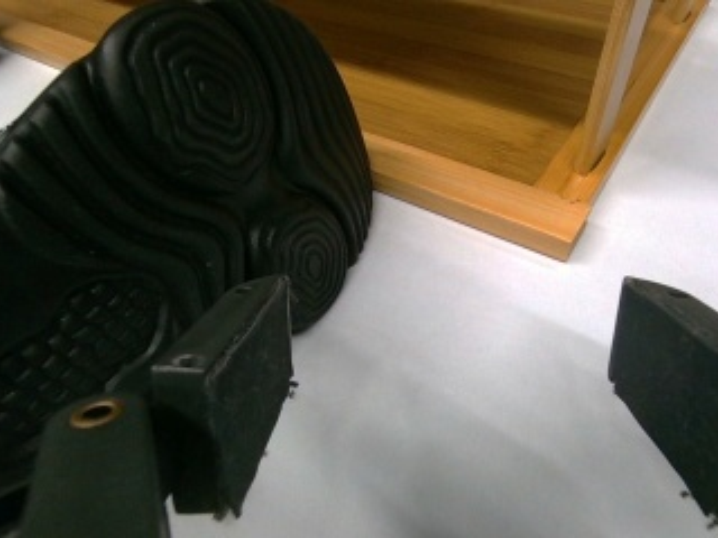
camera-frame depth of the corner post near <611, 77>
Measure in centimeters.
14.1 centimetres

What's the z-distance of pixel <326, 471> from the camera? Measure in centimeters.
12.4 centimetres

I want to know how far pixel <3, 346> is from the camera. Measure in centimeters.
9.3 centimetres

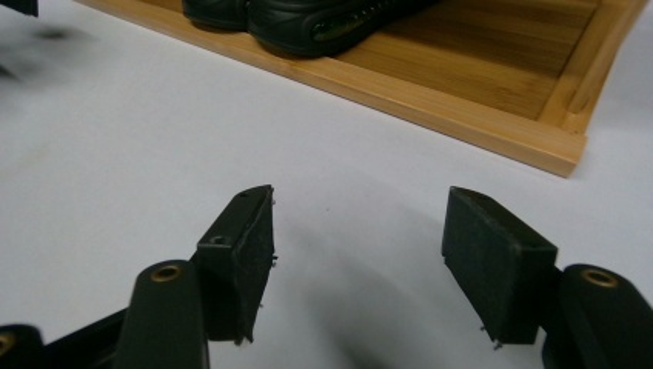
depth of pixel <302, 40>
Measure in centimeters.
20.0 centimetres

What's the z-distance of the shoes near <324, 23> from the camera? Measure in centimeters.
19.9 centimetres

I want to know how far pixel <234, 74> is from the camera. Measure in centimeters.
22.8 centimetres

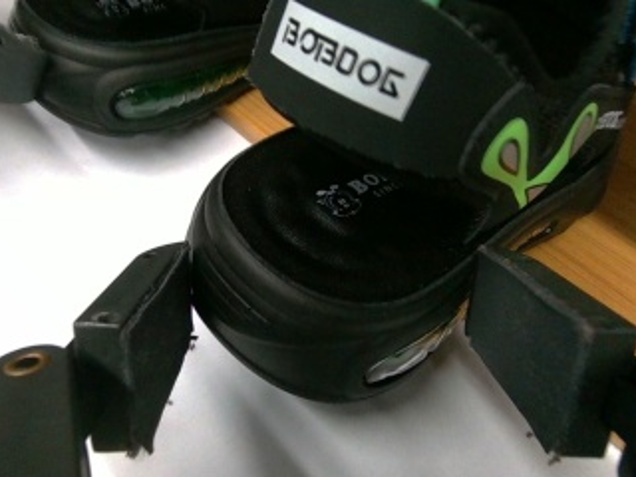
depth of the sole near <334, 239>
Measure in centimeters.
8.4 centimetres

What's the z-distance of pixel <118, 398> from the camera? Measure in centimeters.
6.4 centimetres

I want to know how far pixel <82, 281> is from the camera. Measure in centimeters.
14.0 centimetres

